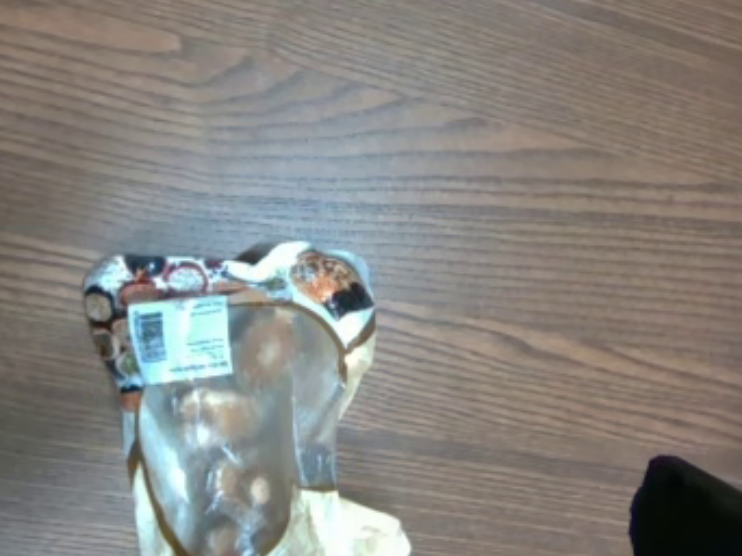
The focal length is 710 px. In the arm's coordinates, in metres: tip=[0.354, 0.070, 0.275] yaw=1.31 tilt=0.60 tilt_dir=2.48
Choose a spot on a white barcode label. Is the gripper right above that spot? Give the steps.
White barcode label: at (178, 329)
Spot straight below the gripper: (156, 353)
Error right in the picture ≈ 0.010 m
Error up in the picture ≈ 0.012 m
Picture right, in the arm's axes = (cos(yaw), sin(yaw)) = (cos(1.31), sin(1.31)) = (0.258, 0.966)
Picture up, in the arm's axes = (-sin(yaw), cos(yaw)) = (-0.966, 0.258)
Move = error right × picture right + error up × picture up = 0.010 × (0.258, 0.966) + 0.012 × (-0.966, 0.258) = (-0.009, 0.013) m
Target = tip + move = (0.354, 0.070) + (-0.009, 0.013) = (0.345, 0.083) m
Distance to move = √((-0.009)² + 0.013²) = 0.016 m
Lined up (within 0.02 m)? 0.016 < 0.02, so yes
